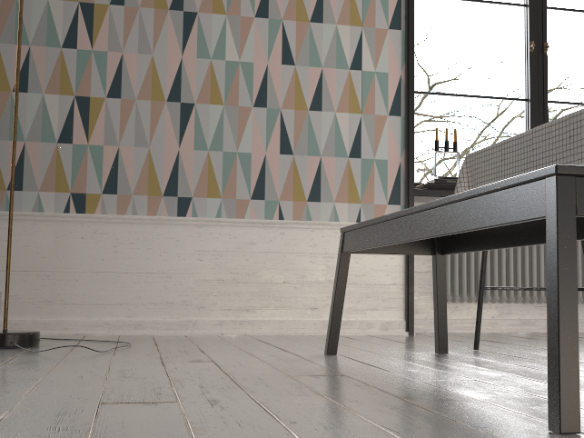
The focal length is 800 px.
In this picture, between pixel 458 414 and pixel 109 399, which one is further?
pixel 109 399

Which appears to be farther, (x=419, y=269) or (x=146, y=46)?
(x=419, y=269)

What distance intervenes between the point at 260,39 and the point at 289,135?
21.2 inches

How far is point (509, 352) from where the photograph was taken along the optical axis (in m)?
3.12

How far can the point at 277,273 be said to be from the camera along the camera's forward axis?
420 cm

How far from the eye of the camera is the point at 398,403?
1.65m

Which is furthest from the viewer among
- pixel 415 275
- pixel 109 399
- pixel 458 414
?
pixel 415 275

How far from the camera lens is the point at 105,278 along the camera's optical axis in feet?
13.2

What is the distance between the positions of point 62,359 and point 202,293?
1.49 meters

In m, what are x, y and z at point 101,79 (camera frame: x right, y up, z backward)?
(-0.97, 0.71, -4.12)

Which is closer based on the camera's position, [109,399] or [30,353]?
[109,399]

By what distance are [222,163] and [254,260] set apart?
534 millimetres

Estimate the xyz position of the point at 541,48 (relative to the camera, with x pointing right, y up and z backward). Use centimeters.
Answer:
(152, 104, -483)

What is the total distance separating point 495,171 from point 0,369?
1.81 meters

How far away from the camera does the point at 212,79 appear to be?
423 centimetres

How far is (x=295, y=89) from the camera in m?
4.31

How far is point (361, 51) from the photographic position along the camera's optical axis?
4396mm

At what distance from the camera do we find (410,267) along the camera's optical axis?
4308mm

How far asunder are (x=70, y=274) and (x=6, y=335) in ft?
3.16

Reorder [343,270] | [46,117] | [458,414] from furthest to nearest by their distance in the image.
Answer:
[46,117], [343,270], [458,414]

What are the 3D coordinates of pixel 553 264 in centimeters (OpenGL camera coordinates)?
(45, -8, -138)

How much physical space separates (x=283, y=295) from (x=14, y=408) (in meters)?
2.70

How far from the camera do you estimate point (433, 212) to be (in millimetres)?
2000
